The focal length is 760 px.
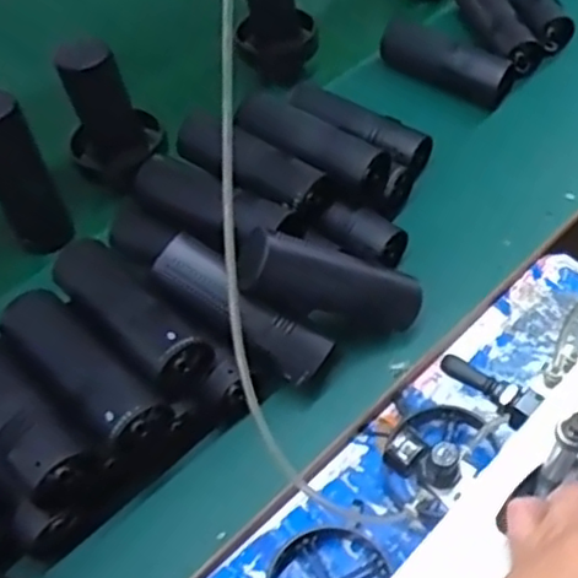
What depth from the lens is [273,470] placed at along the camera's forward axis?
62.8cm

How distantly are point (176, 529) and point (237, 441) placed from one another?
0.086 m

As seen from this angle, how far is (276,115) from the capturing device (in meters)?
0.726

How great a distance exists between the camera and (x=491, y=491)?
462mm

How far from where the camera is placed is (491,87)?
34.61 inches

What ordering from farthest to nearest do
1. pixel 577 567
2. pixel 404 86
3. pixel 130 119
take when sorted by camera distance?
pixel 404 86, pixel 130 119, pixel 577 567

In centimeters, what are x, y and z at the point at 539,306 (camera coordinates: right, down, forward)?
(25.5, 1.7, 74.7)

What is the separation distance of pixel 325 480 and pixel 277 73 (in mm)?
547

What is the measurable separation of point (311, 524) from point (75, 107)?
0.506 meters

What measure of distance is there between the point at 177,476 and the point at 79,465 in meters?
0.101

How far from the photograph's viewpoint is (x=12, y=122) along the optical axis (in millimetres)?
740

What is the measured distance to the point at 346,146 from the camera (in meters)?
0.724

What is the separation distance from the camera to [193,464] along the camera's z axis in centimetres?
64.8

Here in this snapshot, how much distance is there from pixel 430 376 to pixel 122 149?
417 millimetres

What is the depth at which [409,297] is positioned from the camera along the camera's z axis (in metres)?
0.683

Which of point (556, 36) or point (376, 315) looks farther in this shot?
point (556, 36)

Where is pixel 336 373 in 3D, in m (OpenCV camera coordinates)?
(0.045, 0.078, 0.690)

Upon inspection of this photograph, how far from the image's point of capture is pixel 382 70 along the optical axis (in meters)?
0.962

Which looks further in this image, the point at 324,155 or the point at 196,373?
the point at 324,155

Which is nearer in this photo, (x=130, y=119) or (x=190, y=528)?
(x=190, y=528)

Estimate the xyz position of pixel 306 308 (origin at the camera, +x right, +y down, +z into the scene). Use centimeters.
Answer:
(1.8, 1.9, 72.9)

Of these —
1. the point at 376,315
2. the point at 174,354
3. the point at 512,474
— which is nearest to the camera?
the point at 512,474

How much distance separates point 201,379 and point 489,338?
286 millimetres
